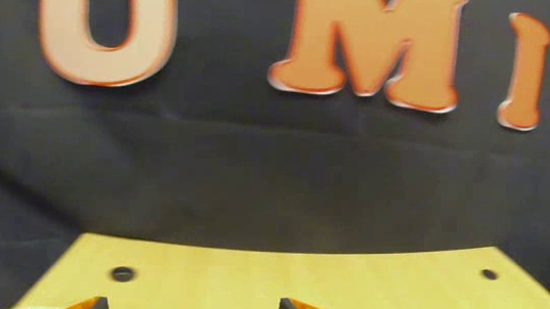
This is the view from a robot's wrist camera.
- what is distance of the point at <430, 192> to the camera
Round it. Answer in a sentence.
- Seen from the camera, the point at <430, 192> lies at a depth of 70 cm.
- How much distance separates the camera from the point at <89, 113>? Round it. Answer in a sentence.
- The point at <89, 113> appears at a camera distance of 54 cm.
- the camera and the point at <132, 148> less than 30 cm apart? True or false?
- false
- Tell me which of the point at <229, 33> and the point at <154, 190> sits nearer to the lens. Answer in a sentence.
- Looking at the point at <229, 33> and the point at <154, 190>, the camera sits closer to the point at <229, 33>.
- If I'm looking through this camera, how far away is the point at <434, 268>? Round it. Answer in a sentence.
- The point at <434, 268> has a depth from the camera of 71 cm.
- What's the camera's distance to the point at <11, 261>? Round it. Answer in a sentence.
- The estimated depth of the point at <11, 261> from the camera is 56 cm.
